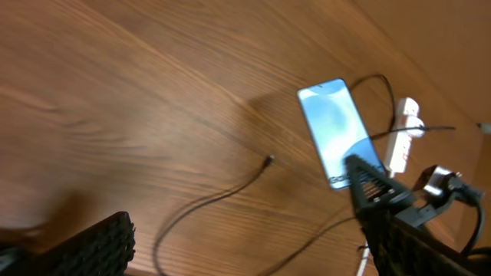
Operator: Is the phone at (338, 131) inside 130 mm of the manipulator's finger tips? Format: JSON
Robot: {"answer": false}
